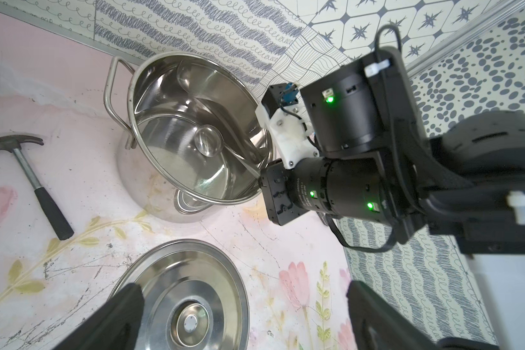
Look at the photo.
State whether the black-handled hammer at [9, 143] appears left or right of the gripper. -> Left for the black-handled hammer at [9, 143].
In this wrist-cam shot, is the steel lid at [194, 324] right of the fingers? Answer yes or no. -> No
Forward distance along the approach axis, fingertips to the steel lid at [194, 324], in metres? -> Still 0.156m.
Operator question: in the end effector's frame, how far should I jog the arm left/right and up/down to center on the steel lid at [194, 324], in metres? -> Shift 0.085m to the left and 0.294m down.
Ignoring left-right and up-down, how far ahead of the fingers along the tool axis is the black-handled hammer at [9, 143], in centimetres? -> Roughly 23.8cm ahead of the tips.
